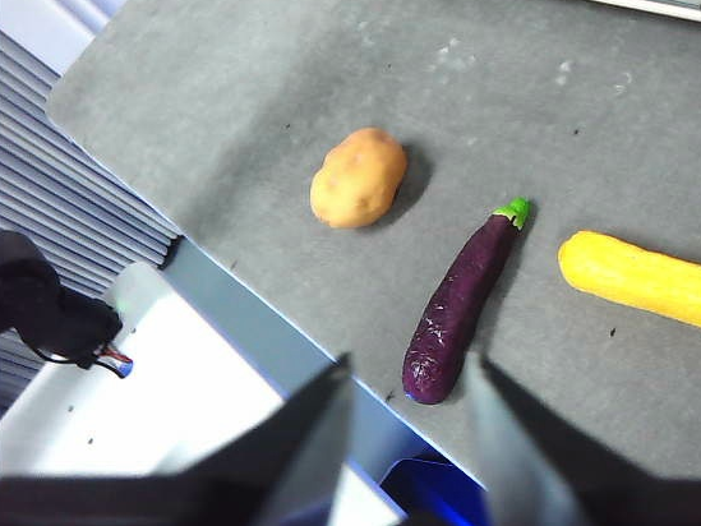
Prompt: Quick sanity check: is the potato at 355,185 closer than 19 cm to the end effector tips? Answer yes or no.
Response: No

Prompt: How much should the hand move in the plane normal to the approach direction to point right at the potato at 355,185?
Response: 4.5 cm left / 4.3 cm down

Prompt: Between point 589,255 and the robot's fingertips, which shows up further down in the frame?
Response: The robot's fingertips

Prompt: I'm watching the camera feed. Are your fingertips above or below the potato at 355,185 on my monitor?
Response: Below

